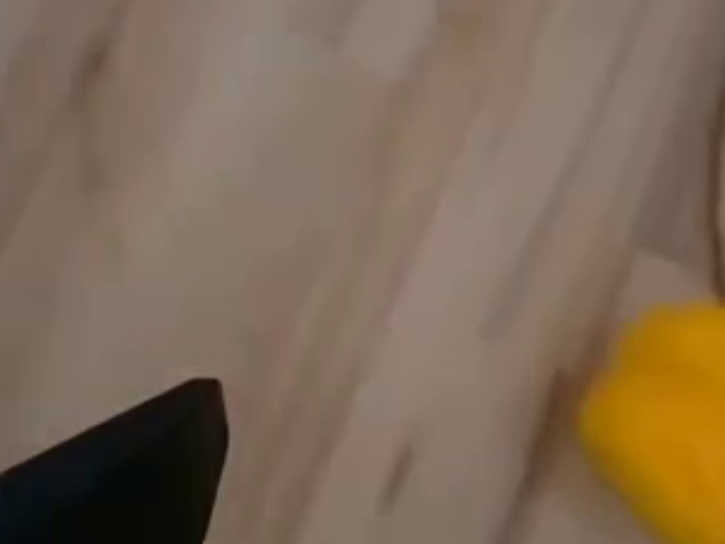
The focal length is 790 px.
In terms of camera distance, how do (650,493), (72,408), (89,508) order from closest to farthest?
(89,508) → (650,493) → (72,408)

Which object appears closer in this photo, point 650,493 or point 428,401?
point 650,493

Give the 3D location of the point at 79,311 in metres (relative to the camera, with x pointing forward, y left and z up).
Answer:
(0.242, 0.083, -0.012)

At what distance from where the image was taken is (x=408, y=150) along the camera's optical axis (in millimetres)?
262

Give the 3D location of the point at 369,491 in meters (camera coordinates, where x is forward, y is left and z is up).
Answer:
(0.243, -0.003, -0.068)

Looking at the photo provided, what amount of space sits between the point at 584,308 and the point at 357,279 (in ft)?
0.253

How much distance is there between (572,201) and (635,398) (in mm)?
86

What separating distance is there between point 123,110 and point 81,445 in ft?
0.611

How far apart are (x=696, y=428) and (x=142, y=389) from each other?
15.7cm

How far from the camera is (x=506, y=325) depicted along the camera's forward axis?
0.257m

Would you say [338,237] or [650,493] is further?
[338,237]

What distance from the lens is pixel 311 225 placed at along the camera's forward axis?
0.254m

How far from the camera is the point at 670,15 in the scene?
28.2cm

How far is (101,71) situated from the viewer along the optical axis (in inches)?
9.99

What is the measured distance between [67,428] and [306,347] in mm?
72

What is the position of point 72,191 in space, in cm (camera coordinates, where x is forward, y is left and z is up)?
(24.7, 8.6, 2.4)

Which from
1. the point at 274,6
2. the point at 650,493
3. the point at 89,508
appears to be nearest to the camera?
the point at 89,508

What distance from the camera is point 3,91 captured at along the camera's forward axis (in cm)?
24.9

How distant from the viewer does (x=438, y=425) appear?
0.817 feet

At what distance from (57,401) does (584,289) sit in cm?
16.8

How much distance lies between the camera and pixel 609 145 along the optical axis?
0.271 m

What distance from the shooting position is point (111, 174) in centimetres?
24.9

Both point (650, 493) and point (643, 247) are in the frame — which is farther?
point (643, 247)
